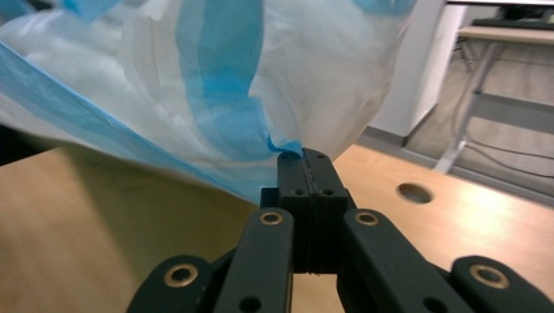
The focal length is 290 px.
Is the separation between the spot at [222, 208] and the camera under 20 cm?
No

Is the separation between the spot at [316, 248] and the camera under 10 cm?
Yes

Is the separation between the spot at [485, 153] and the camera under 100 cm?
No

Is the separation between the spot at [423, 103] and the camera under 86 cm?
No

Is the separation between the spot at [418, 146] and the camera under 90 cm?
No

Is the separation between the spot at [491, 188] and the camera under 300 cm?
Yes

